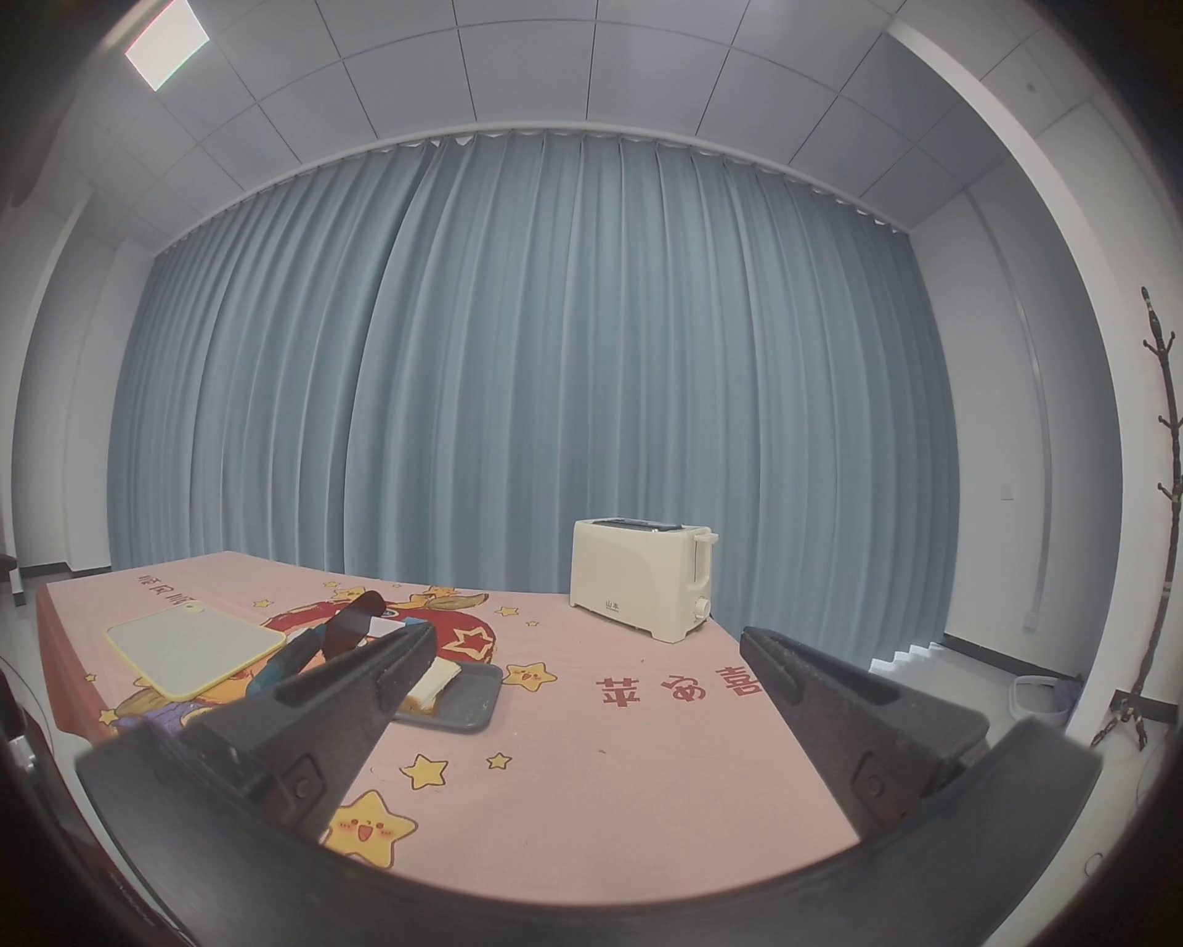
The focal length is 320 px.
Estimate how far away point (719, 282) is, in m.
1.182
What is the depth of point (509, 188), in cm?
115.3
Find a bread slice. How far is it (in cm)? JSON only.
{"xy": [421, 701], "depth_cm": 22.9}
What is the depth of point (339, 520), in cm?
104.1
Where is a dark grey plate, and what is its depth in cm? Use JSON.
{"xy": [466, 701], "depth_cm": 25.7}
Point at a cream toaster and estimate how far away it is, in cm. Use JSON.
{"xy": [642, 573], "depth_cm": 45.5}
